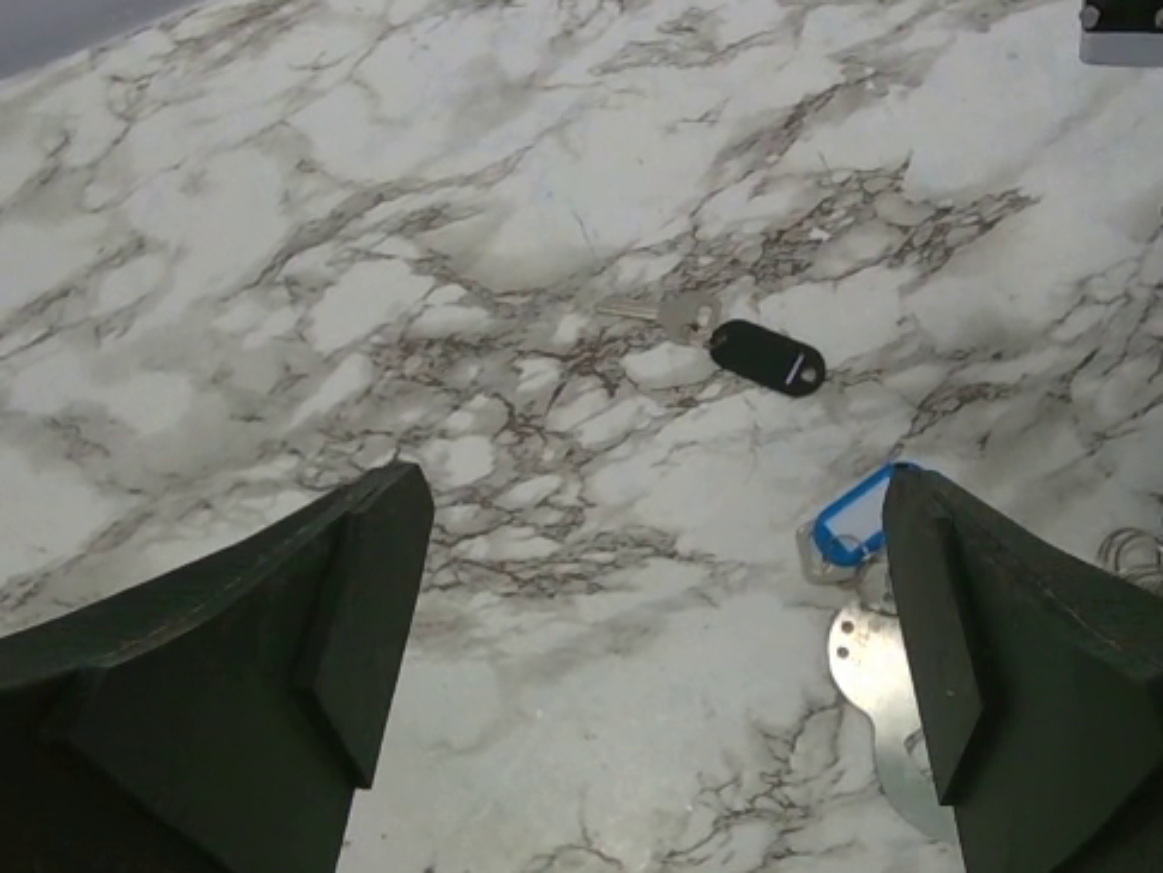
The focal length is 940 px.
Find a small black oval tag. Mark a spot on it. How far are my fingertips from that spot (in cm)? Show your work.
Where the fingertips would meet: at (653, 493), depth ≈ 14.9 cm
Small black oval tag: at (754, 351), depth ≈ 37.2 cm
Ahead = object depth - fingertip depth = 37.2 - 14.9 = 22.3 cm
Right of the fingertips ≈ 3.0 cm
Down from the fingertips ≈ -2.8 cm
Total distance = √(ahead² + right² + down²) = √(22.3² + 3.0² + (-2.8)²) = 22.7 cm
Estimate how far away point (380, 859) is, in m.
0.307
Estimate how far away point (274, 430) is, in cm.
39.1
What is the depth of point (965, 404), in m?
0.351
